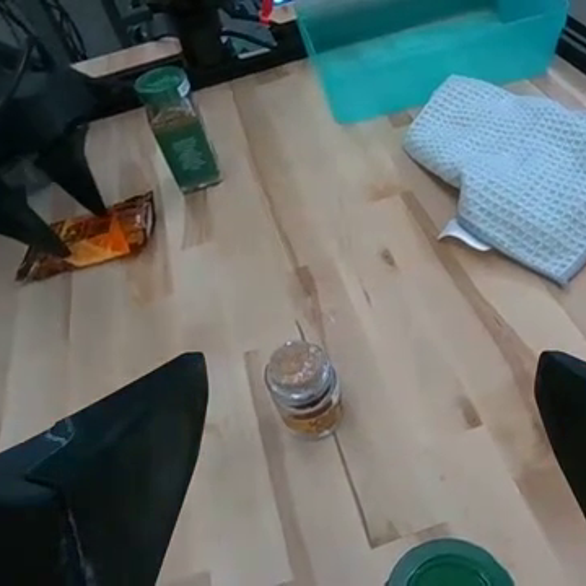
### Could you tell me how far to the left or right the tiny grey-lidded jar at 301,381 is from the fingers?
a. left: 1.2 inches b. right: 1.2 inches
a

### Along the approach vector, what's the offset from the TCP to the green-capped jar at 161,87?
a. 43.9 inches b. 15.0 inches c. 25.6 inches
b

### Where's the cloth at 541,161 relative to you, gripper frame, all three ways?
a. right: 6.1 inches, up: 0.1 inches, forward: 13.3 inches b. left: 6.1 inches, up: 0.1 inches, forward: 13.3 inches
a

